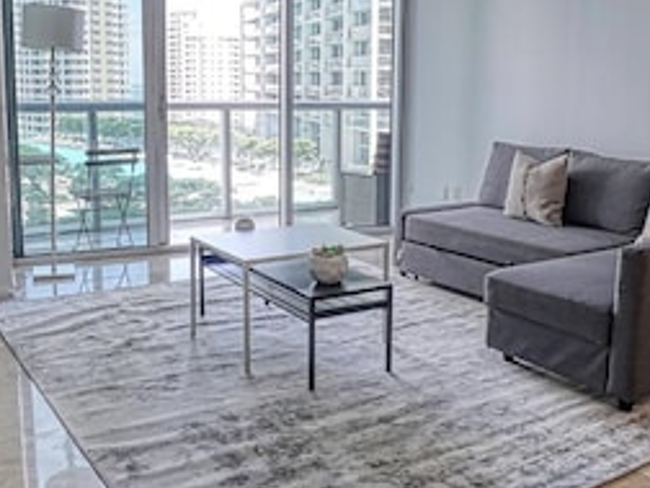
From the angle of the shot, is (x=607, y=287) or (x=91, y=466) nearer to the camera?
(x=91, y=466)

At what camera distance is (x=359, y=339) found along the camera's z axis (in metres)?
3.72

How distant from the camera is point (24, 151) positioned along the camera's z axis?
16.5 feet

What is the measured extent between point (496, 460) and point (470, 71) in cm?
360

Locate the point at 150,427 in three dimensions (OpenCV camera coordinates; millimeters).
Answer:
(-606, 640, 2856)

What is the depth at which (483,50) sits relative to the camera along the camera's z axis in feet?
17.7

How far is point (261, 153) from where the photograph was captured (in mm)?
6038

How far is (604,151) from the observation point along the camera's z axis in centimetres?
458

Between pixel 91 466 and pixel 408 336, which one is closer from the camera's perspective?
pixel 91 466

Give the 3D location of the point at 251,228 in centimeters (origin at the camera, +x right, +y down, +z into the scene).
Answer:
(-35, -8, 385)

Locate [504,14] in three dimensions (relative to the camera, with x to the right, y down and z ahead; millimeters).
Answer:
(1239, -1581, 5175)

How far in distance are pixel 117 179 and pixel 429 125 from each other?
7.81 ft

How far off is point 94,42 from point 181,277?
164 centimetres

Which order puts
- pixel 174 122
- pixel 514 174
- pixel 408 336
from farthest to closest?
pixel 174 122, pixel 514 174, pixel 408 336

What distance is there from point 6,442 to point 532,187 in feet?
9.97

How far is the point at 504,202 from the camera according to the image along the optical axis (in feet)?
15.8

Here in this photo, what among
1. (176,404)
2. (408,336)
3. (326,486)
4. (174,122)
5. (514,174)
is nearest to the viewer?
(326,486)

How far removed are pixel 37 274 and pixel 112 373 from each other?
1.82m

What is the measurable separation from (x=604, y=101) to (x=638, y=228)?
2.88 ft

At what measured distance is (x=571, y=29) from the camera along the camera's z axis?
15.4 feet

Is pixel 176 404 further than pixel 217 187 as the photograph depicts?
No

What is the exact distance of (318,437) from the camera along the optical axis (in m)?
2.76

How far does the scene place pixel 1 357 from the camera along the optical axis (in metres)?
3.55
